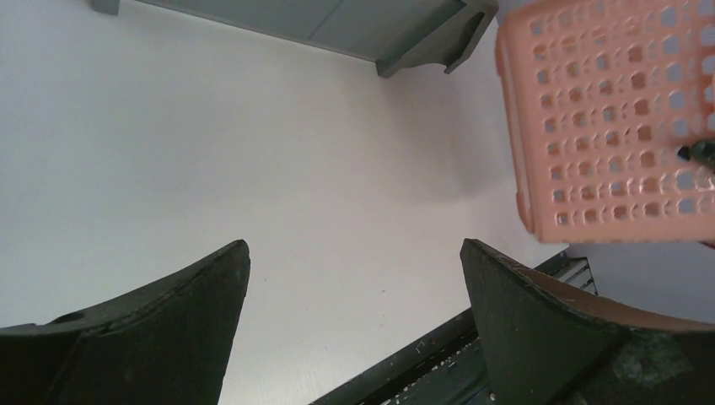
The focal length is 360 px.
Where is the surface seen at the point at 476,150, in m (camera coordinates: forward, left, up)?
(0.610, -0.198, 0.090)

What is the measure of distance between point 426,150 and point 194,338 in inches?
18.26

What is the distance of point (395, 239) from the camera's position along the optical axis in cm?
44.8

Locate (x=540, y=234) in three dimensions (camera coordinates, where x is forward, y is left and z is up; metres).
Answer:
(0.353, -0.178, -0.030)

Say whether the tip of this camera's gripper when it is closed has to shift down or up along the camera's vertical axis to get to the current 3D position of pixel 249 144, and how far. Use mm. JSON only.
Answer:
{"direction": "up", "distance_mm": 76}

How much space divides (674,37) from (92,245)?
0.471 m

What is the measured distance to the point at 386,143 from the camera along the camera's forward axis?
0.478 meters

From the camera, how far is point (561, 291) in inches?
3.51

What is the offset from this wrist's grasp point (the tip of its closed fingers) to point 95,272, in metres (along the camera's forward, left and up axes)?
(0.111, 0.190, -0.032)

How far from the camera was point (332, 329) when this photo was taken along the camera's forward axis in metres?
0.368

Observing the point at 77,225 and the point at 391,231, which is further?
the point at 391,231

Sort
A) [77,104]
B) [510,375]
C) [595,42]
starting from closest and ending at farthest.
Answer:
1. [510,375]
2. [77,104]
3. [595,42]

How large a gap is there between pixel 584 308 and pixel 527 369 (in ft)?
0.085

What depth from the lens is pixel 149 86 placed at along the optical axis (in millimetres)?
312

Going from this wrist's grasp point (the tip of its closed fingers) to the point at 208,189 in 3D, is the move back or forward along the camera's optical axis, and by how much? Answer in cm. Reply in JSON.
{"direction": "forward", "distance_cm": 17.4}

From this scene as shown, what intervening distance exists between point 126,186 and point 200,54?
149 mm

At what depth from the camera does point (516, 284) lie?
0.321ft

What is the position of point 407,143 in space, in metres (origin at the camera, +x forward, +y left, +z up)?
(0.504, -0.067, 0.084)

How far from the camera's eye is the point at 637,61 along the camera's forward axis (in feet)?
0.968

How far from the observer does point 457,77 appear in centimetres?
62.6

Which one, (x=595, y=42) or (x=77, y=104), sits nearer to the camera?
(x=77, y=104)

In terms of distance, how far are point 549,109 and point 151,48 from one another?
36.4cm

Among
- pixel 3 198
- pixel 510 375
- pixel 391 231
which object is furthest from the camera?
pixel 391 231

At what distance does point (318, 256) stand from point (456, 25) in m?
0.309

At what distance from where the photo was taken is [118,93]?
0.971ft

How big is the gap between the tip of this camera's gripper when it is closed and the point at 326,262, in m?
0.238

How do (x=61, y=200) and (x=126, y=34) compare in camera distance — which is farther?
(x=126, y=34)
